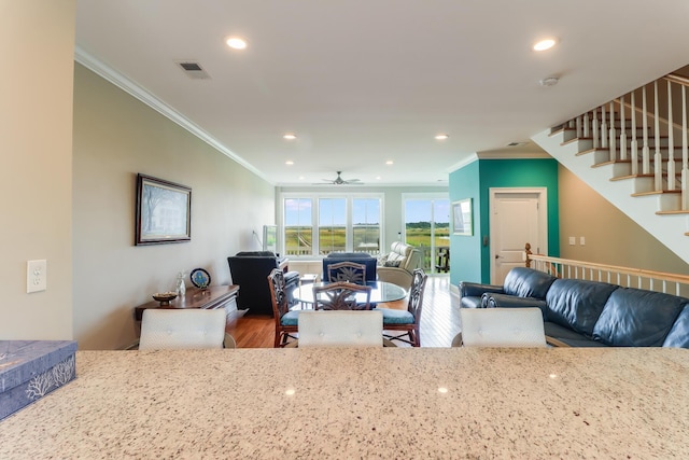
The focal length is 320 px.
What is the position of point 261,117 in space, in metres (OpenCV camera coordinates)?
(-0.94, -1.26, 3.66)

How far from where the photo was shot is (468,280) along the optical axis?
586 centimetres

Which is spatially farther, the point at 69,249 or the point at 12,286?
the point at 69,249

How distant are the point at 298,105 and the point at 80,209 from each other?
206cm

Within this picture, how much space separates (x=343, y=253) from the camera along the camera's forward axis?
6.69m

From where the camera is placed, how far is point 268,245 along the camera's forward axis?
24.0ft

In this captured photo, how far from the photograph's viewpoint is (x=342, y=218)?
30.4 ft

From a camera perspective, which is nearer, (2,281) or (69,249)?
(2,281)

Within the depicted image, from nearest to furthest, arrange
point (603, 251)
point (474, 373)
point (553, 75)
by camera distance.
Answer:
1. point (474, 373)
2. point (553, 75)
3. point (603, 251)

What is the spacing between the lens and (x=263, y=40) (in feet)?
7.14

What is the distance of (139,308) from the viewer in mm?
2959

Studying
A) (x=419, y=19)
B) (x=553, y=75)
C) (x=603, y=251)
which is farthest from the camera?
(x=603, y=251)

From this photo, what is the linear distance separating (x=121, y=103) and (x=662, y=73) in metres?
4.52

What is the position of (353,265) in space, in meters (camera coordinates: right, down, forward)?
(0.10, 0.38, 3.43)

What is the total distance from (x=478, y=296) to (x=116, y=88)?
432 cm

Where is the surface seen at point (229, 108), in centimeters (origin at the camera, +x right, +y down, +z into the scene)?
(-119, -126, 337)

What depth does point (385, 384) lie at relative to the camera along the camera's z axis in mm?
965

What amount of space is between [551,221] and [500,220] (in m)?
0.88

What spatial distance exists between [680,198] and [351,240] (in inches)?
276

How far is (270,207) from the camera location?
8.47 m

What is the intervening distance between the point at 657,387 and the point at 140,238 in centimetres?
349

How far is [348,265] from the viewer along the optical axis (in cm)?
342

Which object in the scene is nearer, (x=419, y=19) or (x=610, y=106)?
(x=419, y=19)
